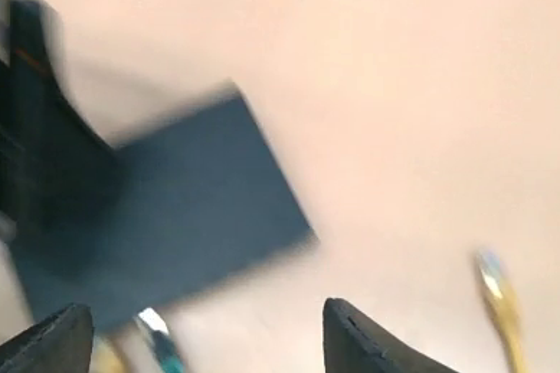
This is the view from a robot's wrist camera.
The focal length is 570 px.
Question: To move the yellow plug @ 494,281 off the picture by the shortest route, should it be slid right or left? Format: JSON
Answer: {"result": "right"}

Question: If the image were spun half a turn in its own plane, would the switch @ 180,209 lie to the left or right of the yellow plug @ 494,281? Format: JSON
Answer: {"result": "right"}

